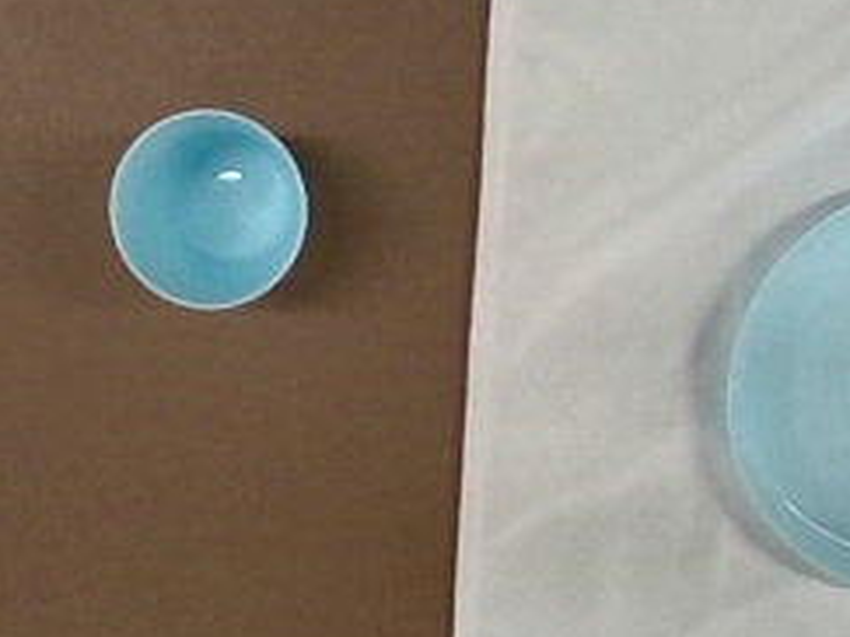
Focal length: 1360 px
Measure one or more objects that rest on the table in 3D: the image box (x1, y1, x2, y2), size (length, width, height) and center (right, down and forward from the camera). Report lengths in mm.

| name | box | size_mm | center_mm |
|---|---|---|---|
| light blue cup | [108, 108, 308, 312] | [81, 79, 34] | [-92, -47, 584] |

